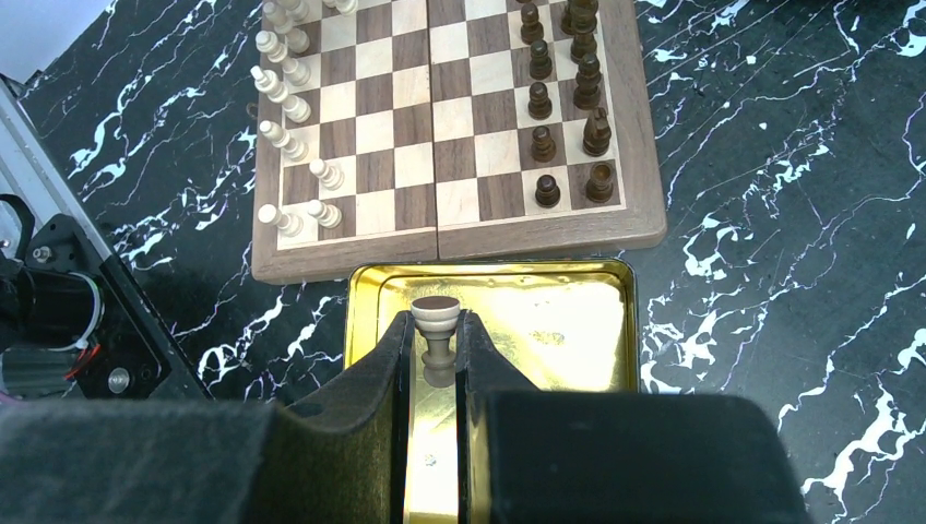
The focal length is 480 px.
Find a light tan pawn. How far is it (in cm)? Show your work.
Position in the image: (271, 215)
Opposite edges: (259, 209), (301, 230)
Apparent size = √((301 − 259)² + (230 − 209)²) = 47 px
True size ≈ 3.2 cm
Distance = focal length × true size / apparent size = 480 × 3.2 / 47 = 32.7 cm
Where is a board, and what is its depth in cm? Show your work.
Position in the image: (419, 124)
Opposite edges: (256, 144), (649, 113)
Apparent size = √((649 − 256)² + (144 − 113)²) = 394 px
True size ≈ 28.7 cm
Distance = focal length × true size / apparent size = 480 × 28.7 / 394 = 35.0 cm
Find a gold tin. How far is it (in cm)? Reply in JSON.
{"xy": [554, 308], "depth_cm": 31.0}
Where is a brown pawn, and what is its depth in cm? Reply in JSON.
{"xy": [542, 146], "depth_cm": 29.3}
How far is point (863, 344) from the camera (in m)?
0.270
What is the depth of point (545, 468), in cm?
3.0
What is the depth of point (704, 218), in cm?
30.4
